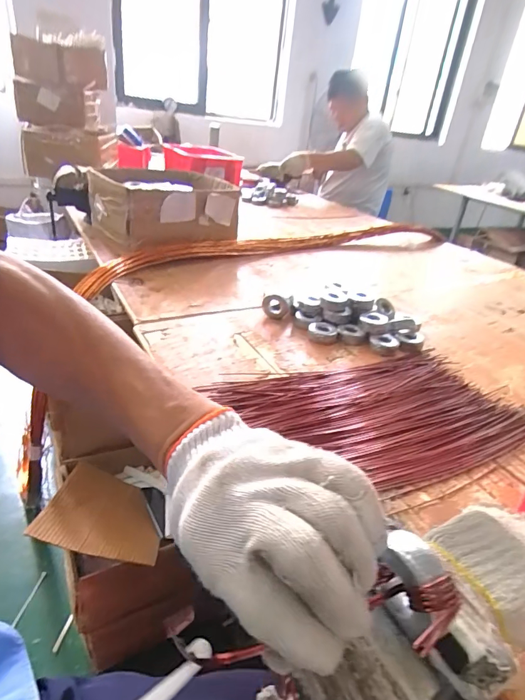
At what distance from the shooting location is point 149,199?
3.160 ft

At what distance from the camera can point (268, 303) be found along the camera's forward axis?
0.83 meters

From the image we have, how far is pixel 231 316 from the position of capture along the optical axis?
82.8 centimetres

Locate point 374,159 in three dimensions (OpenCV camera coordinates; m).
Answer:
(0.557, -0.942, 2.093)

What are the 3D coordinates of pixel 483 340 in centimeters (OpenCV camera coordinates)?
(43.3, -1.8, 82.6)

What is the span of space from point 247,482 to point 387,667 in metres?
0.12

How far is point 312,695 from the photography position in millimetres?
228

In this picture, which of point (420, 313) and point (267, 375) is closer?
point (267, 375)

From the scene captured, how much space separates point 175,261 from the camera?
1046 millimetres

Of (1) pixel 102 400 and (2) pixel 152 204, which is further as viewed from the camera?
(2) pixel 152 204

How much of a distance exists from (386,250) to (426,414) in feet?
2.95

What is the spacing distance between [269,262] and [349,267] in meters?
0.24

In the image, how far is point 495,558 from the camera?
0.938 ft

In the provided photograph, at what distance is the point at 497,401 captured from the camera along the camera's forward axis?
64.7 centimetres

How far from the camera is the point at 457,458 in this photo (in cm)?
53.1

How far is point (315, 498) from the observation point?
20.2cm

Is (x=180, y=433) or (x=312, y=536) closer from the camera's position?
(x=312, y=536)

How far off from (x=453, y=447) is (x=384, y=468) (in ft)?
0.37

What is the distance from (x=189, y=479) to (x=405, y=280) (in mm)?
1002

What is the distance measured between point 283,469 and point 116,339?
0.557ft

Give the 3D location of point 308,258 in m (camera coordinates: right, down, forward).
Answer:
(0.129, -0.258, 1.188)

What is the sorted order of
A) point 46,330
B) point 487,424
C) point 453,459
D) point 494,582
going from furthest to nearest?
point 487,424, point 453,459, point 46,330, point 494,582

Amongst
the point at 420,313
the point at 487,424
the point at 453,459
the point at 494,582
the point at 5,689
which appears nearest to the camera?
the point at 494,582
